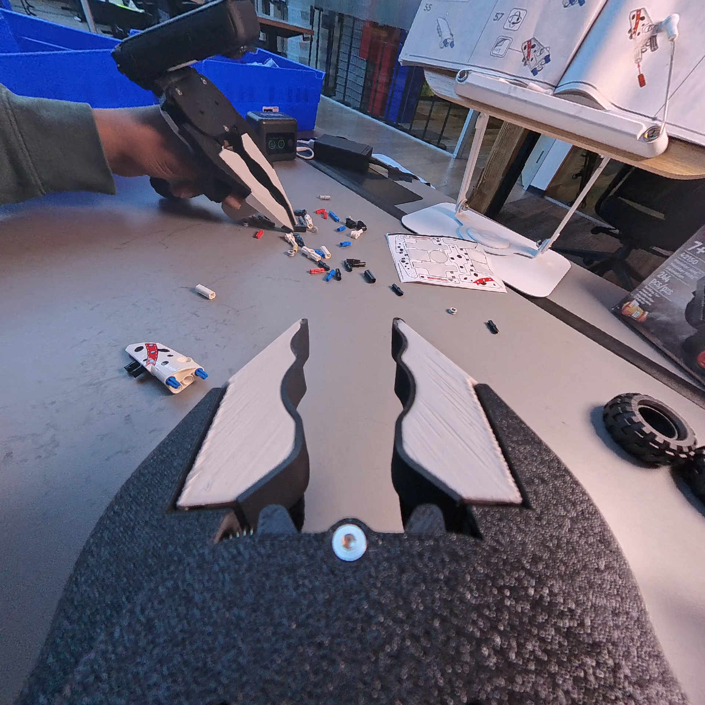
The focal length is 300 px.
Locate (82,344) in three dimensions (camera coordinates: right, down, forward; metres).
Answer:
(-0.188, -0.005, 0.206)

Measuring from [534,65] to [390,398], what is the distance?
361 millimetres

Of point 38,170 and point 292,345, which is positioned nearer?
point 292,345

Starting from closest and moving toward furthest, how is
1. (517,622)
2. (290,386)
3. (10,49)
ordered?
(517,622) < (290,386) < (10,49)

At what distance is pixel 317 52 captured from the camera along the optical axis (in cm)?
456.6

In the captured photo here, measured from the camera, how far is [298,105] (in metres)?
0.62

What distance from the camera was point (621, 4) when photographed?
10.02 inches

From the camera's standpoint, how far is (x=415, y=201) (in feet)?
1.67

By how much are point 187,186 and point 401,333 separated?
0.34m

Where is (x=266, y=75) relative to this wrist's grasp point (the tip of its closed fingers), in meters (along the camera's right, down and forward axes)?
(-0.155, -0.484, 0.379)

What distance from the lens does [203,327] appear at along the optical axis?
0.24 metres

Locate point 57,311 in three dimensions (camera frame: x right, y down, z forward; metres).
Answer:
(-0.221, -0.030, 0.221)

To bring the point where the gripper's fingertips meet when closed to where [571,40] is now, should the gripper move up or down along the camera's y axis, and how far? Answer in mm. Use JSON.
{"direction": "up", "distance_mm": 278}

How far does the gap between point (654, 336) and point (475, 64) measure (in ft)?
1.18

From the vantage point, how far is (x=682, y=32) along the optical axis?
0.801 ft

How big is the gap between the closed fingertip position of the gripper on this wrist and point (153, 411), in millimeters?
137

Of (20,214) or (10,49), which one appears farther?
(10,49)

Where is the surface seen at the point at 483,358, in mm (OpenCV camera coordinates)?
(120, 5, 271)

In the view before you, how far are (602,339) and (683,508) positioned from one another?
0.18 m

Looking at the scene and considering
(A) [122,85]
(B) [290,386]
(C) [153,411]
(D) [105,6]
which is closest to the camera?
(B) [290,386]

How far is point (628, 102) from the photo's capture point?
26.5 centimetres

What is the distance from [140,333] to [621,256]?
7.896ft

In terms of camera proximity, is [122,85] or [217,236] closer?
[217,236]

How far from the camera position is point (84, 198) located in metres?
0.33

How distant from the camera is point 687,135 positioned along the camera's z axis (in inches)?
9.76

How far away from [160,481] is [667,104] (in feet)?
1.42

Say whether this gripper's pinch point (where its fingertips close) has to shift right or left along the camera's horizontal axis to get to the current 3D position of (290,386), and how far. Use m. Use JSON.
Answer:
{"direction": "left", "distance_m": 0.020}
